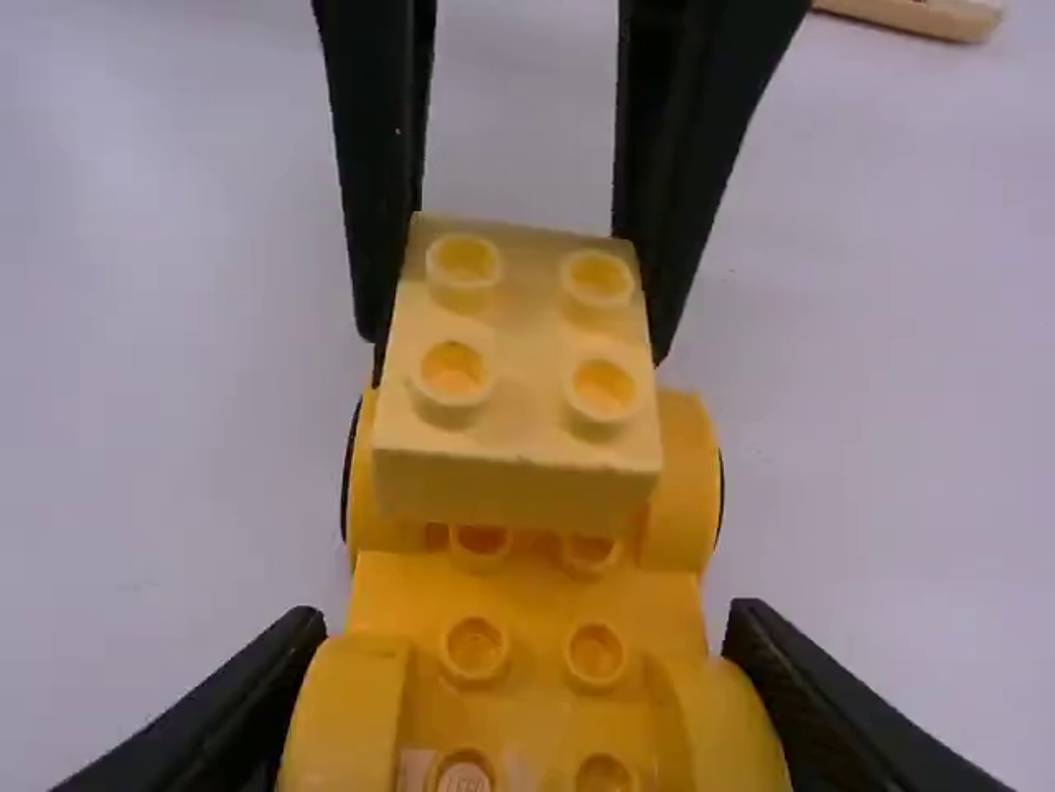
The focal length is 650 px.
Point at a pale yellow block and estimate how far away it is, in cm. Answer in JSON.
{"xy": [523, 347], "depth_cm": 7.7}
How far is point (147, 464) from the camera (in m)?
0.121
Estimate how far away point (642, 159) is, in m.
0.103
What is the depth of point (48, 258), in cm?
14.9
